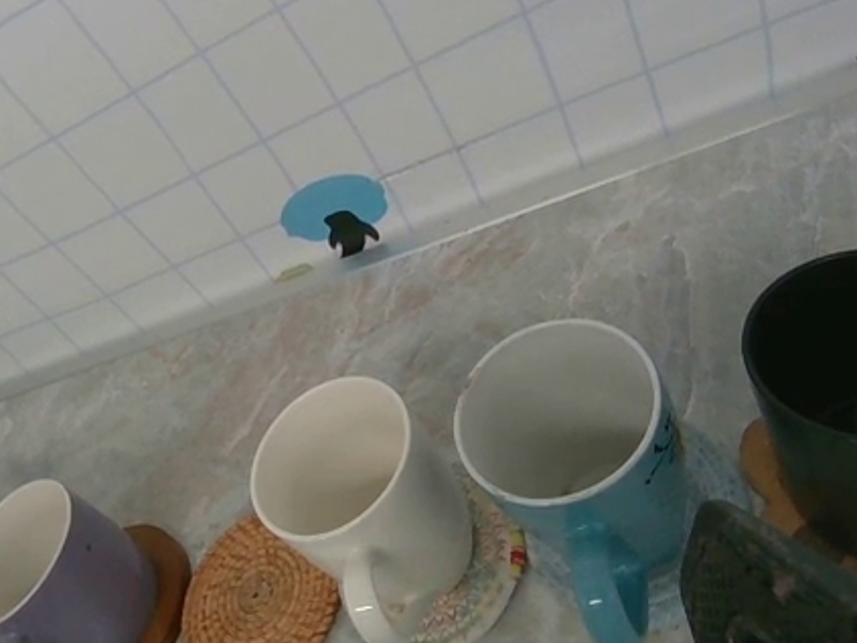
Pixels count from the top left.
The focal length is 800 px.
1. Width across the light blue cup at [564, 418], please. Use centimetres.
I'd say 6.8 centimetres.
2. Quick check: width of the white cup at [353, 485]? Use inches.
2.8 inches or so.
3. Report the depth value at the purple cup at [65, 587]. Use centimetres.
Its depth is about 42.2 centimetres.
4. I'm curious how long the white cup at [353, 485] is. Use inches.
close to 4.6 inches
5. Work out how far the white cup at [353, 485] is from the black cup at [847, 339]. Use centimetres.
It's about 23.0 centimetres.
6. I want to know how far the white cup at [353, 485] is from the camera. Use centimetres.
Roughly 40.5 centimetres.
